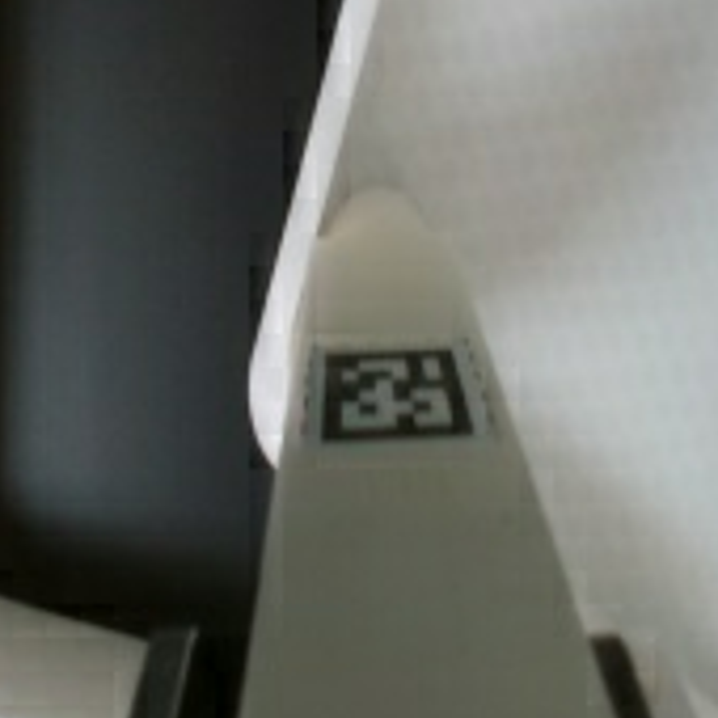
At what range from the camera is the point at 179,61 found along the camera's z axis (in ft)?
0.558

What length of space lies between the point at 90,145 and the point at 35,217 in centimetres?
2.0

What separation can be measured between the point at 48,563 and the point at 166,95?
0.087 m

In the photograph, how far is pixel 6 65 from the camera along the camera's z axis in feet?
0.563

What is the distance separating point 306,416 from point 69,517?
0.132 m

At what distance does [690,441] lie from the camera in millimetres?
182

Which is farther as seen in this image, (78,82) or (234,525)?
(234,525)

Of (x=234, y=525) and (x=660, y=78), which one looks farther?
(x=234, y=525)

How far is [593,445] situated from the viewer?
0.184 m

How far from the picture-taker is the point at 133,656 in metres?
0.199

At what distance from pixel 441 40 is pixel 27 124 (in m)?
0.108

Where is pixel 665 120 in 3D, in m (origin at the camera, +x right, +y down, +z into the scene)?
(0.077, -0.034, 0.167)

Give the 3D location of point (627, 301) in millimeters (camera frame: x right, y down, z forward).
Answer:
(71, -8, 176)

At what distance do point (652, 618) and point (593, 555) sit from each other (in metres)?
0.021

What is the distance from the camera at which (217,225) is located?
6.99 inches

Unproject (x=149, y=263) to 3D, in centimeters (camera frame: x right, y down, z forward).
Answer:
(-5.7, -1.4, 18.0)

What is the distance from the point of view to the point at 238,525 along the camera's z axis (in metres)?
0.193

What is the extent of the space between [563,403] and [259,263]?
8.5cm

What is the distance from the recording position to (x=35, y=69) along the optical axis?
0.172 meters

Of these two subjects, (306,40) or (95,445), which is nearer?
(306,40)

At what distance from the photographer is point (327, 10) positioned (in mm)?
166
